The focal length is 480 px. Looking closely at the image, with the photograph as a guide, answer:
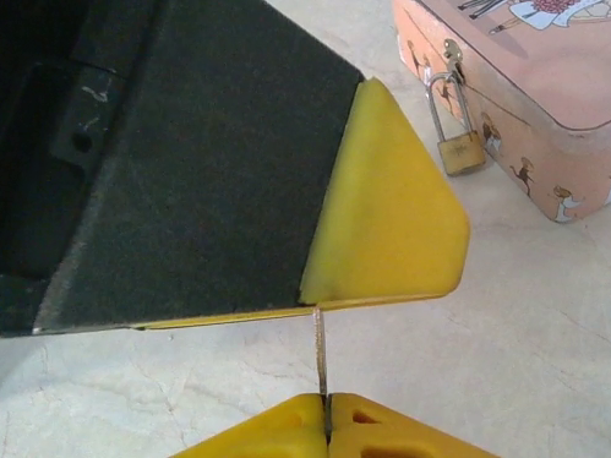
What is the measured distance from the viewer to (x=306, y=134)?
0.251 feet

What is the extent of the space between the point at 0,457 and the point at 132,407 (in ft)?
0.348

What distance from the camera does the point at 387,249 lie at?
3.21 inches

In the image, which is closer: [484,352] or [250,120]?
[250,120]

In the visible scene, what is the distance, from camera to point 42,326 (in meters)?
0.067

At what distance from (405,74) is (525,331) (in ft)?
0.867

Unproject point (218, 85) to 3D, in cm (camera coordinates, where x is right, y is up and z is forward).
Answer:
(-1.3, 2.1, 7.2)

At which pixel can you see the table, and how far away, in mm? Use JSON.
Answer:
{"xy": [572, 350], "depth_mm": 271}

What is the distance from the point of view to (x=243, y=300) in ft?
0.235

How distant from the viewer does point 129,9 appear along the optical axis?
7.5 cm

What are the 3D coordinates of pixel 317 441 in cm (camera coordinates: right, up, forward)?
(0.2, -3.2, 7.1)

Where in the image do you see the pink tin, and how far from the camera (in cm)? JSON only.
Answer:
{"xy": [582, 81], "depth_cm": 27.0}

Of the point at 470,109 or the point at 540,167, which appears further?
the point at 470,109

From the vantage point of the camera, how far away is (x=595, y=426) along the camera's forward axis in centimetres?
24.7

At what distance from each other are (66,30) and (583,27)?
31.7 centimetres

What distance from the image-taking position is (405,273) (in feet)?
0.276

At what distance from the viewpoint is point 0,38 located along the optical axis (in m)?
0.070

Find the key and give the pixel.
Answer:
(320, 350)

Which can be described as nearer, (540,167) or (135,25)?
(135,25)

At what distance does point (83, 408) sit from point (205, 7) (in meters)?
0.352
